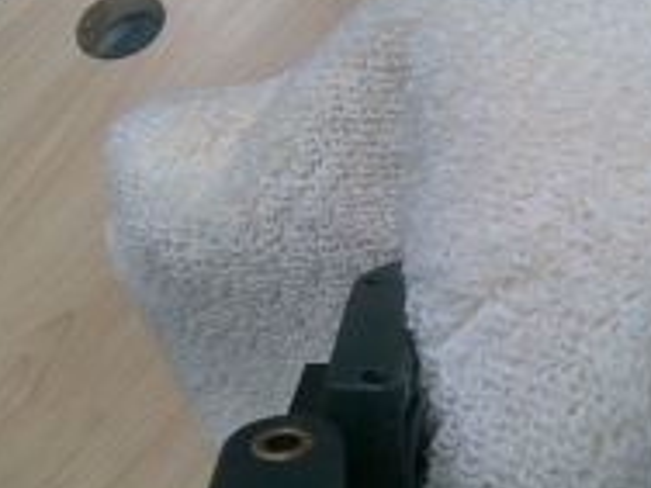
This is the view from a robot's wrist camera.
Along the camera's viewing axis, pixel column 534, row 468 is seventy-four millimetres out.
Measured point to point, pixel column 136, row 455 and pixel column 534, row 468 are two hundred sixty-eight millimetres apart.
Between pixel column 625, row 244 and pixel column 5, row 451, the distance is three hundred twelve millimetres.
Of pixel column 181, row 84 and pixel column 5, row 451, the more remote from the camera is pixel column 181, row 84.
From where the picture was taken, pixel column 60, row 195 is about three hundred eighty-five millimetres away.
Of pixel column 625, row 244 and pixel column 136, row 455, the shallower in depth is pixel column 625, row 244.
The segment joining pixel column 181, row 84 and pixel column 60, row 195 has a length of eighty-one millimetres.
